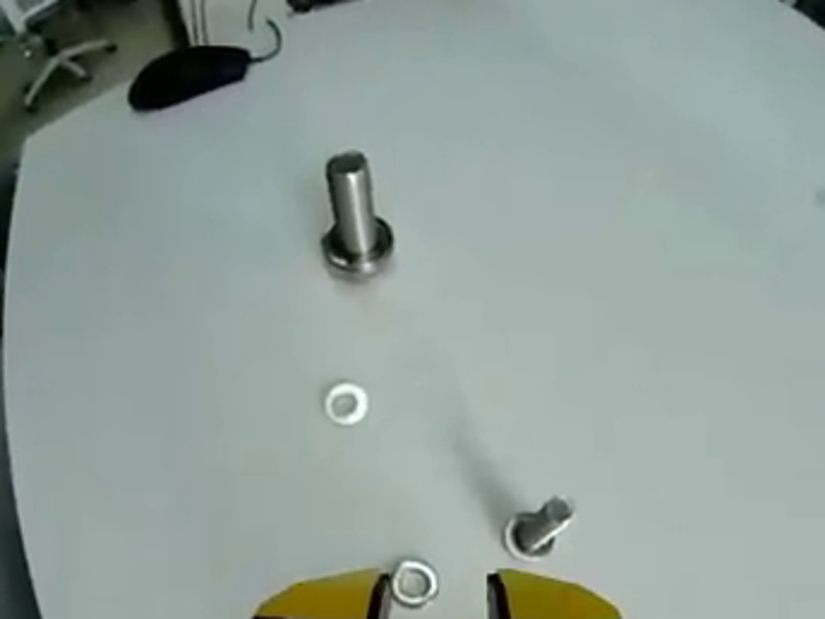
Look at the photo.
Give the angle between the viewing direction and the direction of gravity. ~34°
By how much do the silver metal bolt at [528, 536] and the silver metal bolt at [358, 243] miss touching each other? ~13.1cm
